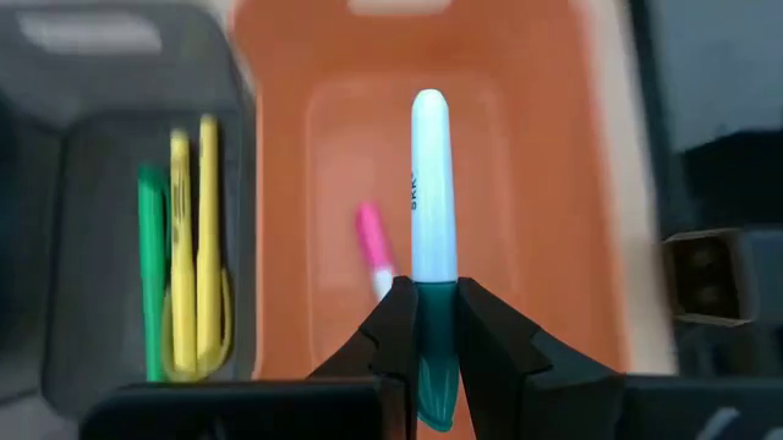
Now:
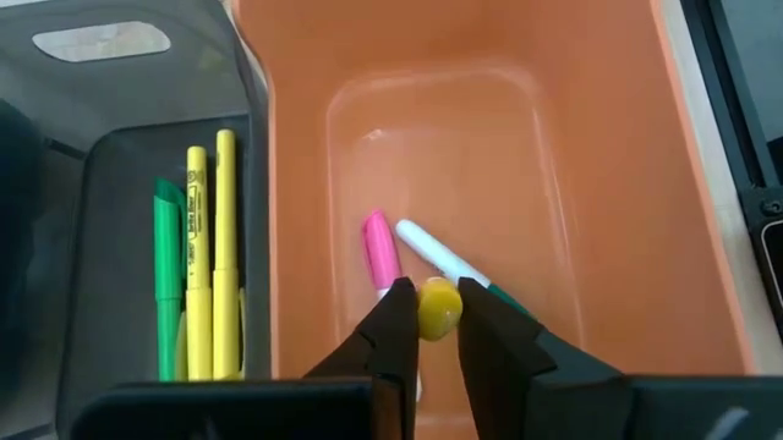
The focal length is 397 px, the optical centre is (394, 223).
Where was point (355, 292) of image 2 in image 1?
[329, 276]
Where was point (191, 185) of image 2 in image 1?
[175, 171]
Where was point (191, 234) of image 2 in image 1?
[175, 218]
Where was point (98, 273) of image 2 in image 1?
[80, 251]
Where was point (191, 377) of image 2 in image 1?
[177, 349]
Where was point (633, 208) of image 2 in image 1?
[568, 216]
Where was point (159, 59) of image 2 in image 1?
[145, 50]
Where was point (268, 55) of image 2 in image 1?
[257, 61]
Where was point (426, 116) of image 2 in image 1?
[399, 118]
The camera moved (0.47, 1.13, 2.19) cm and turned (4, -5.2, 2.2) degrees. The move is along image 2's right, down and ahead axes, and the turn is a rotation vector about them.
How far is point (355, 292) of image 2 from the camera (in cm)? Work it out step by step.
In image 1: (329, 276)
Lens distortion: small
With the camera's turn undone = (329, 276) rotated by (-4, 5.2, -2.2) degrees = (368, 306)
Disparity in y = 306 - 292 = 14 px
Pixels from centre = 306 - 223 = 83 px
Depth = (focal length × move down - pixels from centre × move ahead) / disparity = (397 × 1.13 - 83 × 2.19) / 14 = (448.61 - 181.77) / 14 = 266.84 / 14 = 19.1 cm
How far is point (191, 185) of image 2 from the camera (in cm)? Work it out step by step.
In image 1: (175, 171)
Lens distortion: small
With the camera's turn undone = (175, 171) rotated by (-4, 5.2, -2.2) degrees = (220, 208)
Disparity in x = 220 - 191 = 29 px
Pixels from centre = 220 - 394 = -174 px
Depth = (focal length × move right - pixels from centre × move ahead) / disparity = (397 × 0.47 - (-174) × 2.19) / 29 = (186.59 - (-381.06)) / 29 = 567.65 / 29 = 19.6 cm
